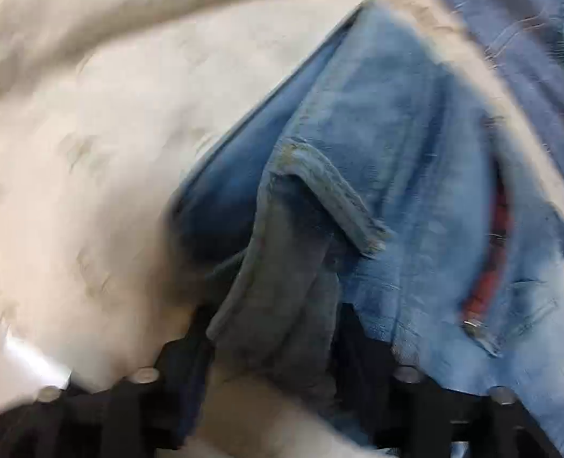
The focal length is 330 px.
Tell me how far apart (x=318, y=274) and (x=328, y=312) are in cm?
1.3

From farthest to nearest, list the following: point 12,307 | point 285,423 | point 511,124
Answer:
point 511,124, point 285,423, point 12,307

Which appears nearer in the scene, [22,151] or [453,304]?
[22,151]

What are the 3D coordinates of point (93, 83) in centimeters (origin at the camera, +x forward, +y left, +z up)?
(11.6, 8.1, 6.4)

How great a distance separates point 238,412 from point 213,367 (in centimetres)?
2.4

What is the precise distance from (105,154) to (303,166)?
0.079 m

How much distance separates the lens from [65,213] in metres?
0.103

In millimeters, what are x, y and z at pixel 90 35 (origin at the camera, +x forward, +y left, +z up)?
(112, 86, 88)

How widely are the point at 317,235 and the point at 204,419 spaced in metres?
0.088

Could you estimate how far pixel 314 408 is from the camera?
0.422 feet

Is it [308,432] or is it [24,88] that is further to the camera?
[308,432]

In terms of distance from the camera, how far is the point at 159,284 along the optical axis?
4.54 inches

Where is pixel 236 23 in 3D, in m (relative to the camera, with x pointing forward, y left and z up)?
(0.158, 0.025, 0.116)

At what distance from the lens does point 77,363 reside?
97 millimetres

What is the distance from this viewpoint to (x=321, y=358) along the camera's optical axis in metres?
0.102

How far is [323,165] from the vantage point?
9.5 centimetres

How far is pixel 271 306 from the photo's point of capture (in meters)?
0.098

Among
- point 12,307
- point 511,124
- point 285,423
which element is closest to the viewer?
point 12,307

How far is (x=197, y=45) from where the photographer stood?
0.469 ft

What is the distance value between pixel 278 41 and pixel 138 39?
8.0cm

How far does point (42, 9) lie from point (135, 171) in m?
0.086

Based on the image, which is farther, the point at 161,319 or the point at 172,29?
the point at 172,29

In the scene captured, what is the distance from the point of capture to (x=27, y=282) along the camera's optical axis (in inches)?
3.64
